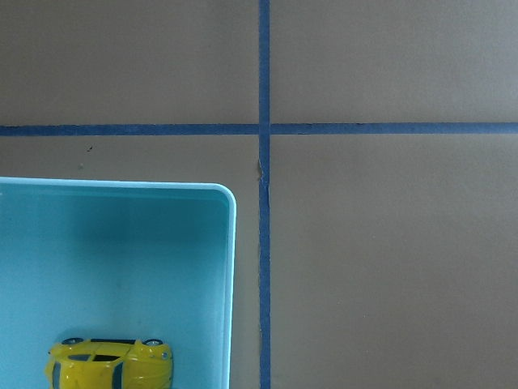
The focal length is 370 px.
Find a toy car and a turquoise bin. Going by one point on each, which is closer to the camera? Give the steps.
Toy car: pixel (91, 364), depth ≈ 30.4 cm
Turquoise bin: pixel (112, 259), depth ≈ 34.2 cm
Comparison: 30.4 < 34.2
Closer: toy car
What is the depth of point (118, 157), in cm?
34.5
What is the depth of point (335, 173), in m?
0.348
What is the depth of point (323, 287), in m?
0.346
